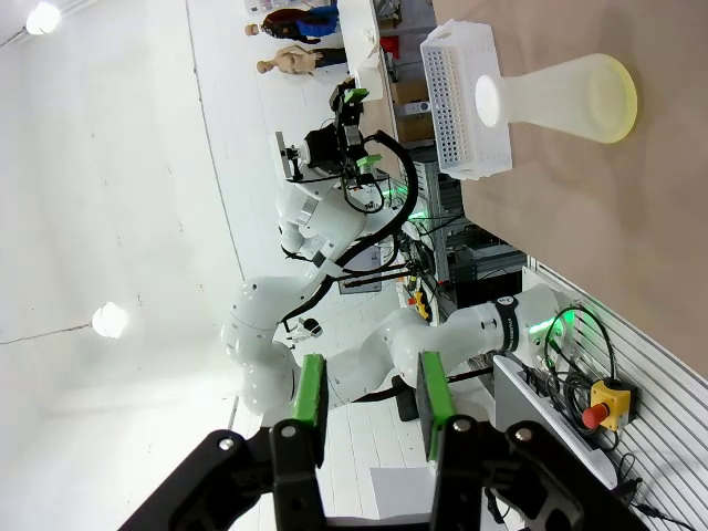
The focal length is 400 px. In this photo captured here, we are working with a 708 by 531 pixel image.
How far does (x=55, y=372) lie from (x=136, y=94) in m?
3.441

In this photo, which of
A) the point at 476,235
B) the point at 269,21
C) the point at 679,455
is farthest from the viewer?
the point at 269,21

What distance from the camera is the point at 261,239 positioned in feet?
14.151

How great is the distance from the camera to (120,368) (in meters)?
4.047

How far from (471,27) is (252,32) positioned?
3.969 m

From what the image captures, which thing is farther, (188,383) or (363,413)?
(188,383)

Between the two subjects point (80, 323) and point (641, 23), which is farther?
point (80, 323)

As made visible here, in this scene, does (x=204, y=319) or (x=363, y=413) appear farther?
(x=204, y=319)

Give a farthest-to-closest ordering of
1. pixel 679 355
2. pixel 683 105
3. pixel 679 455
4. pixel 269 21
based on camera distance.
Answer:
pixel 269 21 > pixel 679 455 > pixel 679 355 > pixel 683 105

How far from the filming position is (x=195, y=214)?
408.2 centimetres

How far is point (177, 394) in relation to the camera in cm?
358.0

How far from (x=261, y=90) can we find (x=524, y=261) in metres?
3.242

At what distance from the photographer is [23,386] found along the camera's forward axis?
3.305 m

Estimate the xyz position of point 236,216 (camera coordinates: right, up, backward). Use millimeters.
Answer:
(-1310, 594, -4190)

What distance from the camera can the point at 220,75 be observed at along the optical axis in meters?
3.756

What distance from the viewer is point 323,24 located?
3.376 meters

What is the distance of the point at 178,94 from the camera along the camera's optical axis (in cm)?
371.1

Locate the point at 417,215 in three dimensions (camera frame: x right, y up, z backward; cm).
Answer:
(28.6, 26.2, -185.6)

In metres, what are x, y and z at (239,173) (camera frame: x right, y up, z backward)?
(-1.257, 1.048, -4.083)

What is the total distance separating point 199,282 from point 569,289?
4150 mm

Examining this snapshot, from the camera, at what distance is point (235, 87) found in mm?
3827

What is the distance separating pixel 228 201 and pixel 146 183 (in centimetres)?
96.1

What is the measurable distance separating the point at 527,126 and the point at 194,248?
13.602ft
